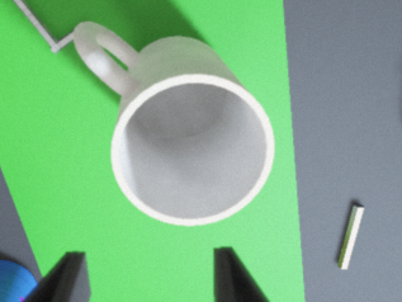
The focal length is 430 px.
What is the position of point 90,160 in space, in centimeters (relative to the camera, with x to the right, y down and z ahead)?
(-7.8, 0.7, 30.1)

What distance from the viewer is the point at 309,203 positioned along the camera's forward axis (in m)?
0.337

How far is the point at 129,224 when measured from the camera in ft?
1.065

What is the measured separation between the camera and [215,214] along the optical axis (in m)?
0.203

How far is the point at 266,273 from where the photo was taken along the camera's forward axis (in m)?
0.358

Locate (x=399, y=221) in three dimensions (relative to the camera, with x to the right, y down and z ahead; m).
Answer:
(0.164, 0.058, 0.354)

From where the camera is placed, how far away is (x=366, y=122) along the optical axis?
1.034 feet

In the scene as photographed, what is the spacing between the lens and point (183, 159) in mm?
265

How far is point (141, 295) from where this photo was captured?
0.352 meters

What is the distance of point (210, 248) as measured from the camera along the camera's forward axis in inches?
13.45

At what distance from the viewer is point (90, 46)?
18.6cm

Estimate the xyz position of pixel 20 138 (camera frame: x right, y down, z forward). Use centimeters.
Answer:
(-12.2, -0.8, 28.9)
